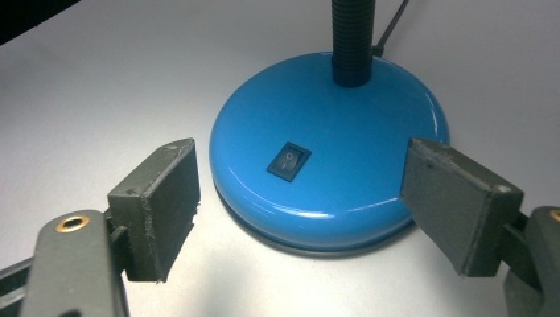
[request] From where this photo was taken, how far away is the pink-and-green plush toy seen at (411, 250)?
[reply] not found
